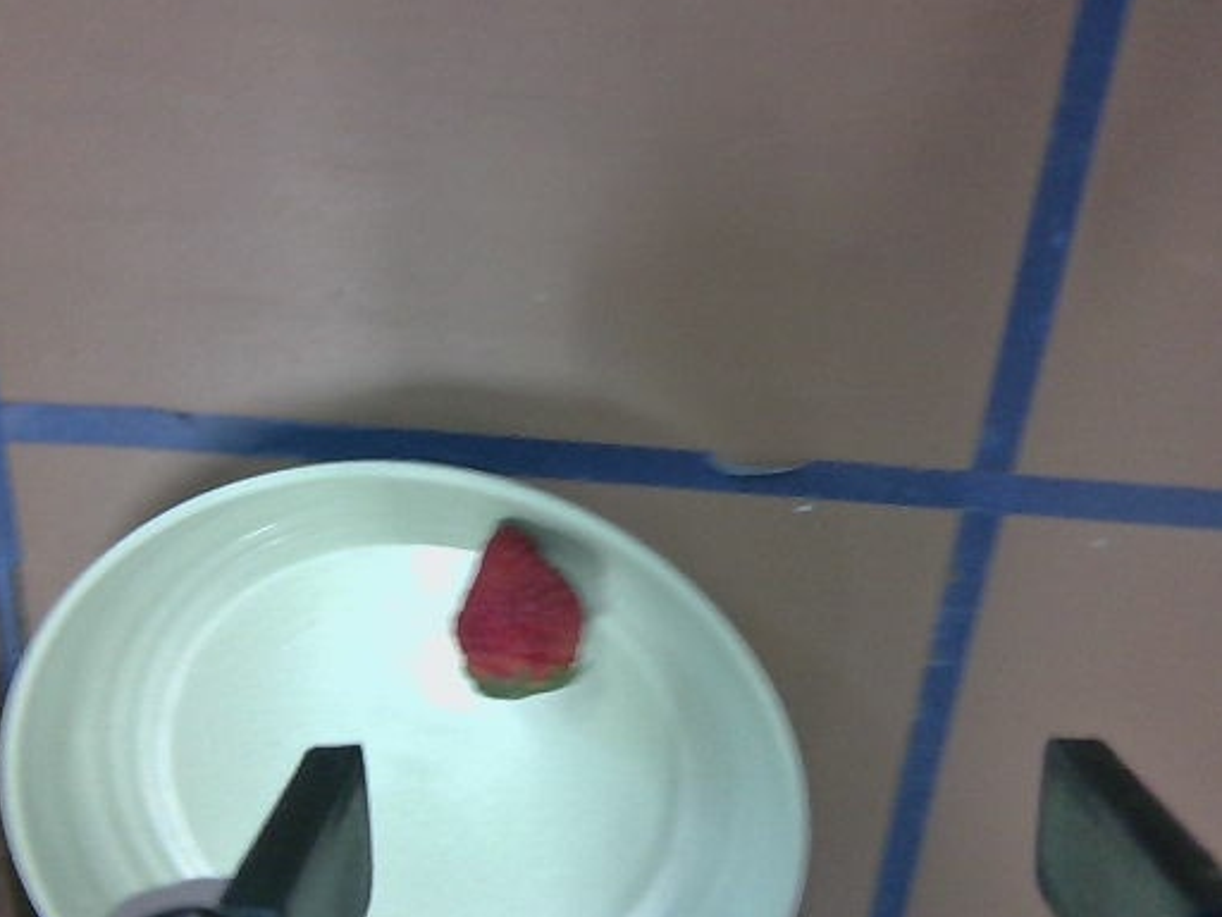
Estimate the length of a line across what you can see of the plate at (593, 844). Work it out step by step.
Real span ≈ 18.9 cm
Edges: (39, 631), (801, 889)
Apparent span = sqrt((801 - 39)^2 + (889 - 631)^2) = 804 px
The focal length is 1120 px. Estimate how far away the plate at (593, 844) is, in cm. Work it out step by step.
Depth = focal length * real span / apparent span = 1120 * 18.9 / 804 = 26.3 cm
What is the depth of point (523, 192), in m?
0.236
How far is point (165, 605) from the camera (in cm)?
26.0
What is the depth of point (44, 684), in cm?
26.1
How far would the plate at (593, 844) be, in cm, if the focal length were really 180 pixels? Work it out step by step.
Depth = focal length * real span / apparent span = 180 * 18.9 / 804 = 4.2 cm
